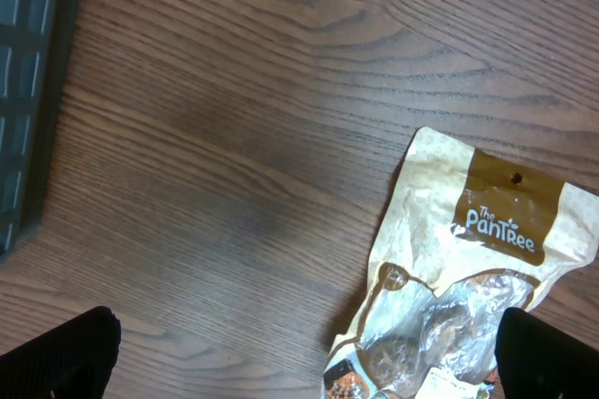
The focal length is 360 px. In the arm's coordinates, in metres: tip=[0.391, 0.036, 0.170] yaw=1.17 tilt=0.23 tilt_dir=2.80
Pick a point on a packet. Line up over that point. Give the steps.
Packet: at (491, 227)
Going straight down, the gripper lands at: (304, 193)
Error right in the picture ≈ 0.129 m
Error up in the picture ≈ -0.018 m
Picture right, in the arm's axes = (cos(yaw), sin(yaw)) = (cos(1.17), sin(1.17)) = (0.390, 0.921)
Picture up, in the arm's axes = (-sin(yaw), cos(yaw)) = (-0.921, 0.390)
Move = error right × picture right + error up × picture up = 0.129 × (0.390, 0.921) + (-0.018) × (-0.921, 0.390) = (0.067, 0.112) m
Target = tip + move = (0.391, 0.036) + (0.067, 0.112) = (0.458, 0.148) m
Distance to move = √(0.067² + 0.112²) = 0.131 m
Lined up to begin with (within 0.02 m)? 0.131 ≥ 0.02, so no
